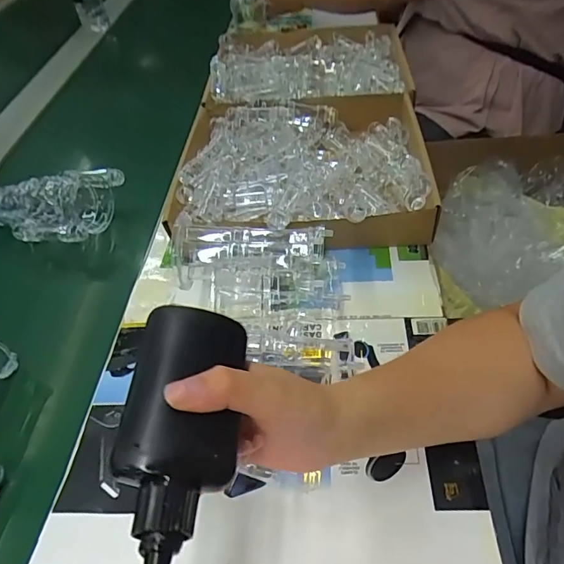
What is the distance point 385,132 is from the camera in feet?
2.131

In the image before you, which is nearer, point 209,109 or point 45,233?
point 45,233

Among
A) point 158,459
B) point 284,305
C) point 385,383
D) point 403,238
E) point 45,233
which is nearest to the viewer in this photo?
point 158,459

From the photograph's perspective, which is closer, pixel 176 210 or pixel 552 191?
pixel 176 210

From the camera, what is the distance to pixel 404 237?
512 mm

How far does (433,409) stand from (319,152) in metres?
0.420

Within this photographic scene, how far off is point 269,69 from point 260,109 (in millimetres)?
148

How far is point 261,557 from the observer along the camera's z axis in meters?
0.328

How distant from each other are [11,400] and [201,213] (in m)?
0.284

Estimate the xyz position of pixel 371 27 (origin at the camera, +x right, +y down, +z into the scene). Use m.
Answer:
(0.167, -0.473, 0.849)

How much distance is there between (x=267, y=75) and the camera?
0.756 meters

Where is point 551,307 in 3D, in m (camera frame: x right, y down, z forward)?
(0.202, 0.019, 0.331)

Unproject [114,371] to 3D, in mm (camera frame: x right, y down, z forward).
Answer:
(-164, 88, 459)

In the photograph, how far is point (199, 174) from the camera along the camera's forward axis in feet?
1.872

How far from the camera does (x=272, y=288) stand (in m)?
0.455

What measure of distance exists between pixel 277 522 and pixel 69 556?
6.37 inches

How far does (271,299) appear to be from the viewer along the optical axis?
1.509 feet

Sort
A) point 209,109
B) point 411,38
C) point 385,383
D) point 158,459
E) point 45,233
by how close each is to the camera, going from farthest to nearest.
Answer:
point 411,38 > point 209,109 > point 45,233 > point 385,383 > point 158,459

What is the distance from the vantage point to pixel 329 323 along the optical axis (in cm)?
46.5

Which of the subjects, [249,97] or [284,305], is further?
[249,97]

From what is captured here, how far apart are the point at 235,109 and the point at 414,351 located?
0.461 m

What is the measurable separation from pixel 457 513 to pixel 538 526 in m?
0.150

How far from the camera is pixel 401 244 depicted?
52.1cm
